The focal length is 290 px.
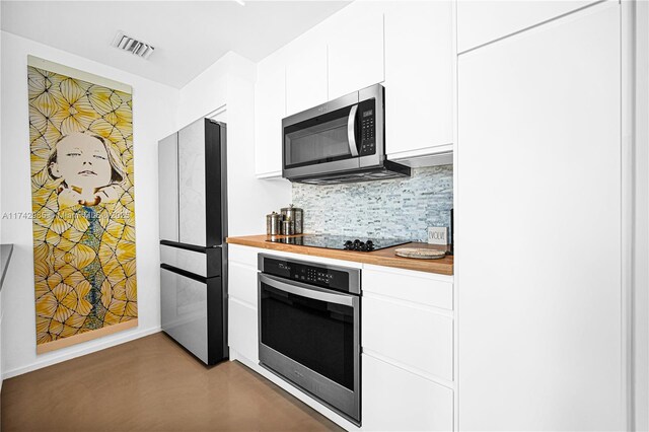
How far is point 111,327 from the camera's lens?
2.59m

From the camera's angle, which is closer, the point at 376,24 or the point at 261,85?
the point at 376,24

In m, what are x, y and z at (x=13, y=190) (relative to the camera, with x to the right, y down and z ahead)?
(-2.27, -0.19, 2.12)

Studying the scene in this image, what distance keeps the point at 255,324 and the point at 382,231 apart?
1096 mm

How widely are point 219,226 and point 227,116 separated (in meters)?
0.88

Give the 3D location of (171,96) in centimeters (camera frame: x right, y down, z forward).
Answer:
(-157, -122, 298)

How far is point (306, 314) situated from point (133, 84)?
269 centimetres

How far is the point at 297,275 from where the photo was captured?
1.71 meters

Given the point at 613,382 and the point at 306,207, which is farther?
the point at 306,207

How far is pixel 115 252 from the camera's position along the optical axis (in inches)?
104

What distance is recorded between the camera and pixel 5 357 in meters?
2.09

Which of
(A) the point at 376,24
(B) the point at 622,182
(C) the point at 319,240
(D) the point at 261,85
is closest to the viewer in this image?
(B) the point at 622,182

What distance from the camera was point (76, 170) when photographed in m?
2.40

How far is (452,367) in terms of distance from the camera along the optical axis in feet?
3.67

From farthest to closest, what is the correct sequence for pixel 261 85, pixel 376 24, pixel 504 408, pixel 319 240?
pixel 261 85 → pixel 319 240 → pixel 376 24 → pixel 504 408

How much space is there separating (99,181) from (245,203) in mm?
1317

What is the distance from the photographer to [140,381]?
2035 millimetres

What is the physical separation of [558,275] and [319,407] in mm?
1446

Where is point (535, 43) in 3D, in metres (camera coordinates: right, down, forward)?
(0.66, -0.54, 0.91)

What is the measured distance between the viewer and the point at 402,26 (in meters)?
1.50

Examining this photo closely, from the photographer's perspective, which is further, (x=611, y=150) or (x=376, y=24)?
(x=376, y=24)

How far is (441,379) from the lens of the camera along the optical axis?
1.15 m

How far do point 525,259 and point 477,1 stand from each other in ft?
2.95
